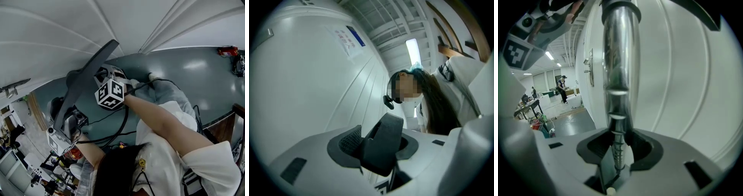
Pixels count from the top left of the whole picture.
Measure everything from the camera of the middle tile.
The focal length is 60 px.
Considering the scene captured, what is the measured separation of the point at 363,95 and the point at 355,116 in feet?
0.428

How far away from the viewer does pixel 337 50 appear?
0.224 meters

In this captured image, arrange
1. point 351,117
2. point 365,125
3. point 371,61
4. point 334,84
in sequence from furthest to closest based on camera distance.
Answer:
point 371,61 → point 365,125 → point 351,117 → point 334,84

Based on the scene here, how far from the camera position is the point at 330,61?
0.626ft

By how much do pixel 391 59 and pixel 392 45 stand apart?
11.77 inches

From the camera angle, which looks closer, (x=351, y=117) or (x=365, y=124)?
(x=351, y=117)

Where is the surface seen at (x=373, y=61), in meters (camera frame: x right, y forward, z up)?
(0.008, 0.581, 0.385)

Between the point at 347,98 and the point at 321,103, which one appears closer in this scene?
the point at 321,103

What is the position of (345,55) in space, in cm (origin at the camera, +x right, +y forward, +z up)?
(-15.2, 26.5, 22.9)

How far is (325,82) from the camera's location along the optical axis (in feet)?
0.564

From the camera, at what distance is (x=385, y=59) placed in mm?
1178

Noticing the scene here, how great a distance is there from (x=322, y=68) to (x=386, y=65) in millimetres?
1343

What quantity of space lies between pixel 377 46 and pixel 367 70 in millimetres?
801

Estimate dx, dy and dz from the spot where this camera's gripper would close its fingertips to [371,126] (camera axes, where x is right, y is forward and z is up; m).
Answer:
(-0.013, 0.218, -0.132)

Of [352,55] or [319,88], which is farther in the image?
[352,55]

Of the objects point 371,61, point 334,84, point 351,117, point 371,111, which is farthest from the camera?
point 371,61

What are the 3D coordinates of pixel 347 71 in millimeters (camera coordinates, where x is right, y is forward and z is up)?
(-125, 268, 129)

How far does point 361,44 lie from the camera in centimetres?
44.5

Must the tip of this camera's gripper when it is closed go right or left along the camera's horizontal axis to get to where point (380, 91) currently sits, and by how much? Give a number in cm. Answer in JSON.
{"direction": "right", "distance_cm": 7.1}

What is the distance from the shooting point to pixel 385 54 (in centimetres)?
109.5

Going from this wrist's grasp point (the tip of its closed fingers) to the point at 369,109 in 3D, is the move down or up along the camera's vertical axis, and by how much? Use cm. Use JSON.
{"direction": "down", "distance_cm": 3.0}

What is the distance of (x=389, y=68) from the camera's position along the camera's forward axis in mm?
1351

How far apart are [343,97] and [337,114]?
7.2cm

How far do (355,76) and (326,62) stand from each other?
16.3 centimetres

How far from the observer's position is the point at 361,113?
0.288m

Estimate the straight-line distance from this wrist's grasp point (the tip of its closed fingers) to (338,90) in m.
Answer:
0.192
